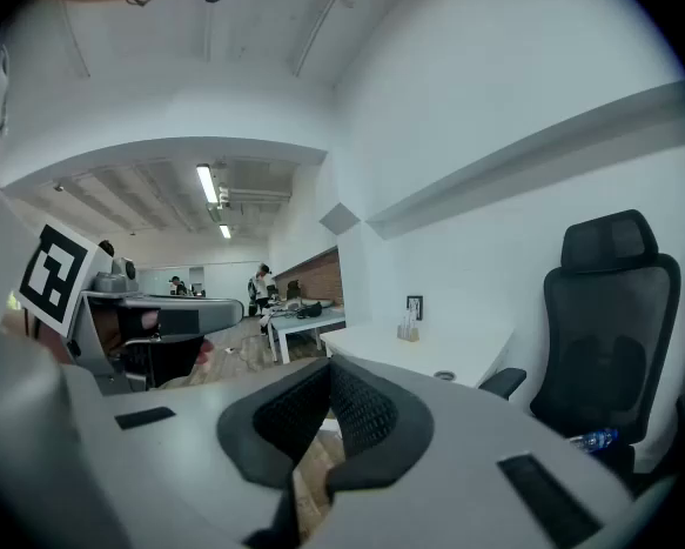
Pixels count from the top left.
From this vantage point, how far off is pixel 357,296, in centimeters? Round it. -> 138 cm
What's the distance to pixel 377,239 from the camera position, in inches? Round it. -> 51 in
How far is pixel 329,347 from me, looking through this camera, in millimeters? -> 935 mm
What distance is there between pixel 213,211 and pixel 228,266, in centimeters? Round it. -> 205 cm
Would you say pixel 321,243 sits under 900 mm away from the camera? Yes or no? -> no
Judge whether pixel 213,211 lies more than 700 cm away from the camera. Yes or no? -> no
